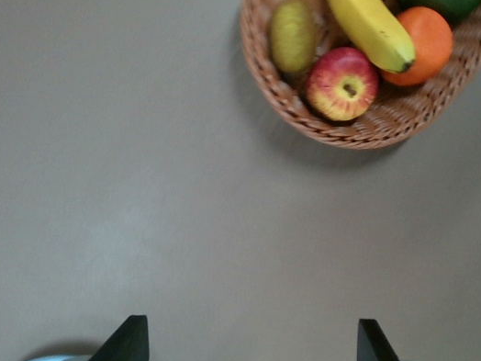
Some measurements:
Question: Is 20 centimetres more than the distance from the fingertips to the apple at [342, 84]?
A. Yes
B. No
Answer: B. No

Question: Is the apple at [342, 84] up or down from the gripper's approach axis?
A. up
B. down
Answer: A. up

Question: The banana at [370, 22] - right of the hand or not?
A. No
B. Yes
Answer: B. Yes

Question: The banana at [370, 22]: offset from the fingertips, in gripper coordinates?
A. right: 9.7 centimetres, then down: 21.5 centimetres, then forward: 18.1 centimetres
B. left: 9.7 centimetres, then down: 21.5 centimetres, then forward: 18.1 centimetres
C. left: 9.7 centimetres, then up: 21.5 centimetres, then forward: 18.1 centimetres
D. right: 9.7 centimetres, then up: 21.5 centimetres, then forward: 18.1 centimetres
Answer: D. right: 9.7 centimetres, then up: 21.5 centimetres, then forward: 18.1 centimetres

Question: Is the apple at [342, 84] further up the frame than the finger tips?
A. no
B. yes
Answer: B. yes

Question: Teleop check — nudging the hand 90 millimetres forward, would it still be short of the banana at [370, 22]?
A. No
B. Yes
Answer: B. Yes

